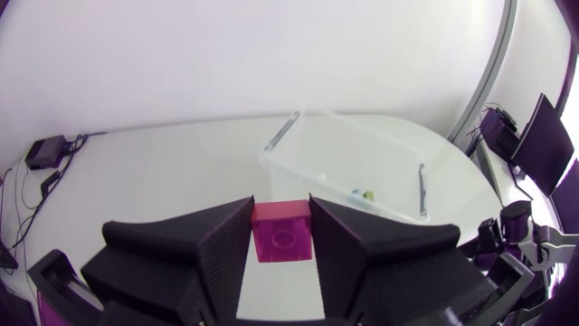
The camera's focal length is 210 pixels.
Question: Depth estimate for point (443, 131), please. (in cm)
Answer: about 110.9 cm

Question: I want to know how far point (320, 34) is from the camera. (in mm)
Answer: about 527 mm

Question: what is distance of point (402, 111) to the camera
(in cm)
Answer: about 84.8 cm

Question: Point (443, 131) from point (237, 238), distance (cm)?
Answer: about 156.4 cm

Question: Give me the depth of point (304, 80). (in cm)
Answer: about 62.6 cm

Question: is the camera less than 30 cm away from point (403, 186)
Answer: no

